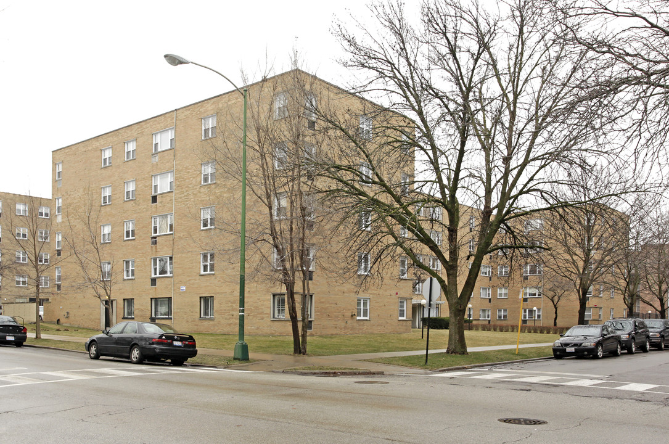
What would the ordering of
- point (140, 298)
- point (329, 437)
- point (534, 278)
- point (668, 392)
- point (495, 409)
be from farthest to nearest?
point (534, 278), point (140, 298), point (668, 392), point (495, 409), point (329, 437)

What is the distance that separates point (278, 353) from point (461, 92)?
1208 centimetres

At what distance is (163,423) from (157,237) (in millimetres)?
33845

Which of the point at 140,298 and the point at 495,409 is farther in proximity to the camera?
the point at 140,298

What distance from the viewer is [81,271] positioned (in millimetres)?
44750

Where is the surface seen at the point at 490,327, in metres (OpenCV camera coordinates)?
(14.45, 9.74, 53.62)

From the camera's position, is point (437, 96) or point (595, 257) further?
point (595, 257)

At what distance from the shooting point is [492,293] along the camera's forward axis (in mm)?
70312

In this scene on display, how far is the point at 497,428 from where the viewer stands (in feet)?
27.4

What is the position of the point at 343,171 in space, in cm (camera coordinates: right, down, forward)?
(35, -202, 2327)

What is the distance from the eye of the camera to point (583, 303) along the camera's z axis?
37406mm

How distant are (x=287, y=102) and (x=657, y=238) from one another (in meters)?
26.9

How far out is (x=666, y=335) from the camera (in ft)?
109

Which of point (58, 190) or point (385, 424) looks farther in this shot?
point (58, 190)

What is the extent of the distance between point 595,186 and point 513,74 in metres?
4.90

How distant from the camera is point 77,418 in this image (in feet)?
28.8

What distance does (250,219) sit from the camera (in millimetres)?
23000

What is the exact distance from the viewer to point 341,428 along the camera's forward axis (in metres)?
8.13

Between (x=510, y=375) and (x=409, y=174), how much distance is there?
8688 millimetres

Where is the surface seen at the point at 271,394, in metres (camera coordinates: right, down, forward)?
(-1.24, 3.40, 11.38)

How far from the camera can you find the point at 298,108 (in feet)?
68.0

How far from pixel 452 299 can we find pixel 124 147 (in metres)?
31.3

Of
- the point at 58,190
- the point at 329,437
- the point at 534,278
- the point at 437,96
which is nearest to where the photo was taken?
the point at 329,437
